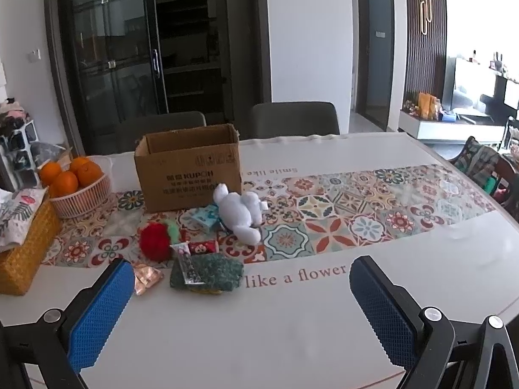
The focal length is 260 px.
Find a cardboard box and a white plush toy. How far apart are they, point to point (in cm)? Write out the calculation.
Cardboard box: at (179, 166), depth ≈ 54.9 cm
White plush toy: at (238, 212), depth ≈ 50.8 cm
Difference in the image plane ≈ 15.7 cm
Depth difference = 54.9 − 50.8 = 4.1 cm
Total distance = √(difference in the image plane² + depth difference²) = √(15.7² + 4.1²) = 16.2 cm
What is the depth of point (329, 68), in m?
1.605
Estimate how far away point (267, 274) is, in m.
0.438
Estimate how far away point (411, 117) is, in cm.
233.8
